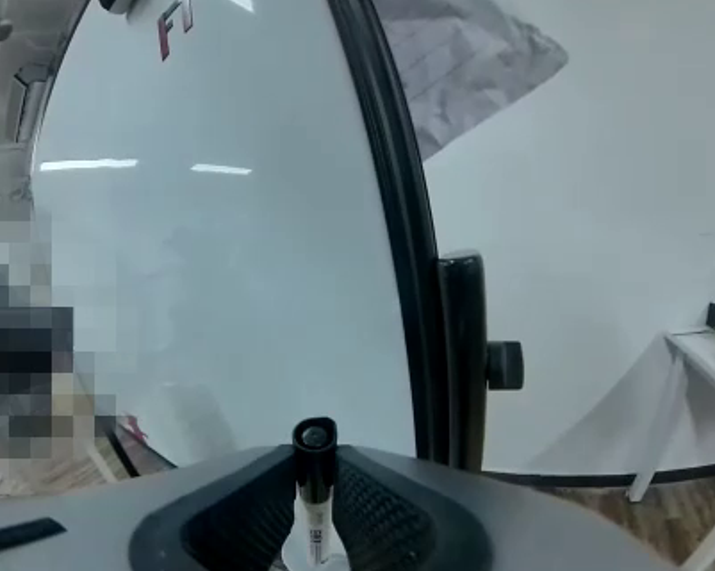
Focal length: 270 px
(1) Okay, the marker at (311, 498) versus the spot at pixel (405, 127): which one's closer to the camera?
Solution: the marker at (311, 498)
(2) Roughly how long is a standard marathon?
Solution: About 42.2 kilometres
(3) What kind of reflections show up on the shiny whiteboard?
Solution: Bright streaks from the lights
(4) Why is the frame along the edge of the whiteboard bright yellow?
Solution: It isn't yellow; the frame is black.
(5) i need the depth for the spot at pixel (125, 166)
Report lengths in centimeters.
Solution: around 21.8 cm
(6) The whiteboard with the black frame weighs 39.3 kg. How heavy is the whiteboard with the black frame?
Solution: The whiteboard weighs 39.3 kg.
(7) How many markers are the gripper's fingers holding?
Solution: The gripper is holding one marker.
